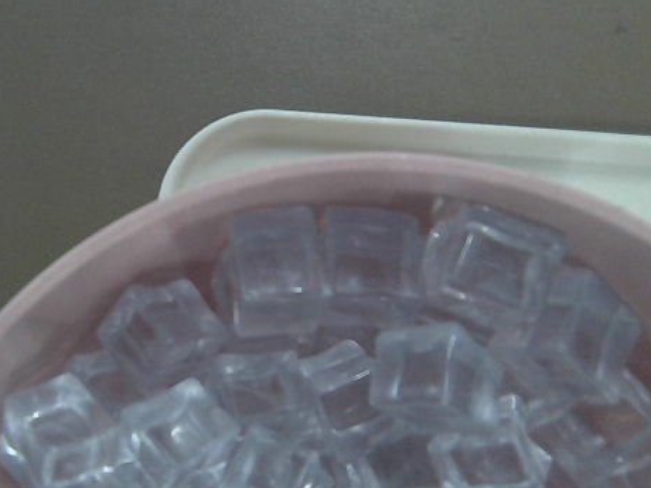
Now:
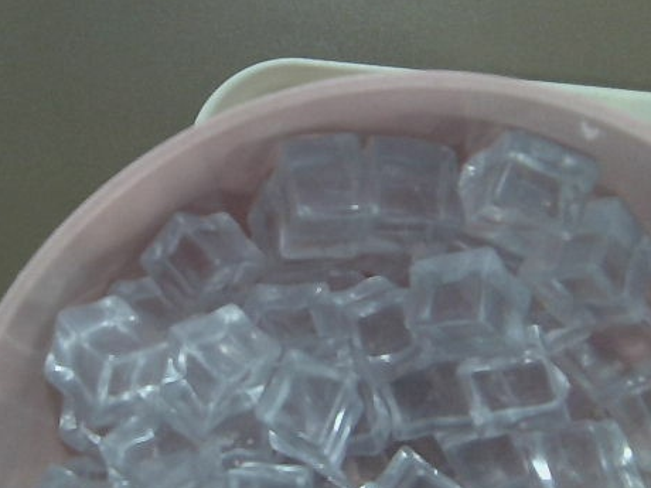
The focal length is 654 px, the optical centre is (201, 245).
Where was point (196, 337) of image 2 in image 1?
[150, 418]
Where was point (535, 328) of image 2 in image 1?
[512, 399]
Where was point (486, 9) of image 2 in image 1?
[465, 50]
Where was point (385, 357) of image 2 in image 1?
[356, 428]
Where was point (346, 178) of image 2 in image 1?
[301, 253]
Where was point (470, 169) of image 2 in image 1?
[435, 236]
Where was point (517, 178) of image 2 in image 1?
[480, 252]
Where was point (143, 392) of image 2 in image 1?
[98, 474]
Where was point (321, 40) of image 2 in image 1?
[296, 87]
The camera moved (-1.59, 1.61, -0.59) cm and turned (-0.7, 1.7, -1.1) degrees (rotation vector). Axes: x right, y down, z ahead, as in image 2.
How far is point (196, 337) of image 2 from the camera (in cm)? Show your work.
Match in image 1: (150, 418)
Lens distortion: small
With the camera's turn undone = (150, 418) rotated by (0.7, -1.7, 1.1) degrees = (127, 409)
Parallax in y = 409 - 337 = 72 px
Pixels from centre = 409 - 245 = 164 px
Depth = (focal length * move down - pixels from centre * move ahead) / parallax = (654 * 1.61 - 164 * (-0.59)) / 72 = (1052.94 - (-96.76)) / 72 = 1149.7 / 72 = 16.0 cm
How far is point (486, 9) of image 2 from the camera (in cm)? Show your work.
Match in image 1: (465, 50)
Lens distortion: small
With the camera's turn undone = (465, 50) rotated by (0.7, -1.7, 1.1) degrees = (447, 48)
Parallax in x = 447 - 486 = -39 px
Pixels from centre = 447 - 201 = 246 px
Depth = (focal length * move right - pixels from centre * move ahead) / parallax = (654 * (-1.59) - 246 * (-0.59)) / (-39) = (-1039.86 - (-145.14)) / (-39) = -894.72 / (-39) = 22.9 cm
